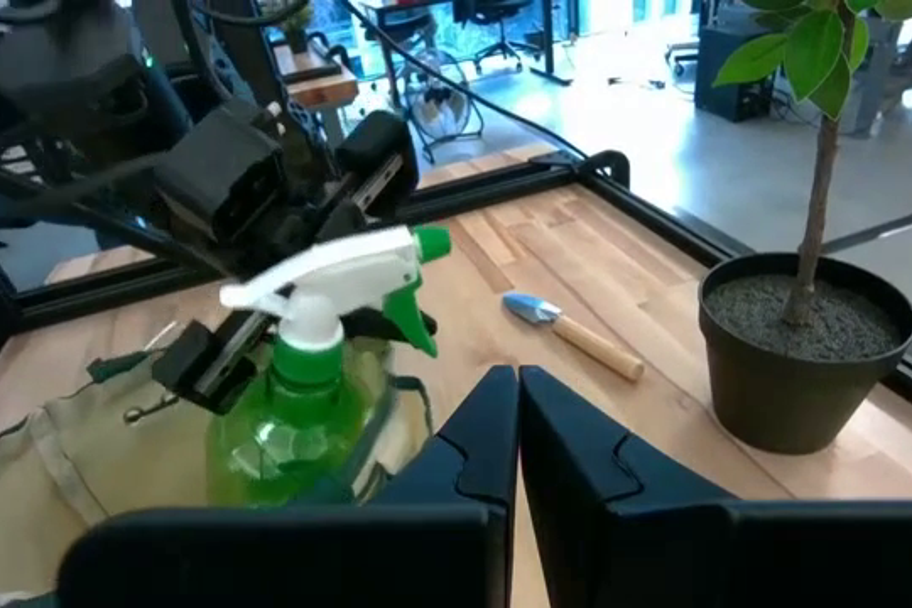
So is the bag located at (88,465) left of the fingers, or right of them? Left
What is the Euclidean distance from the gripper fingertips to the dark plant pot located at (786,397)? Roughly 0.281 meters
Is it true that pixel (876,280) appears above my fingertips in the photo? Yes
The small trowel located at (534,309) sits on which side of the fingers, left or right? Right
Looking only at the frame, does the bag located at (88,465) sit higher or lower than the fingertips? Lower
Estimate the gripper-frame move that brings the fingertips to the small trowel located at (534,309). Right: 0.046 meters, down: 0.133 meters and forward: 0.384 meters
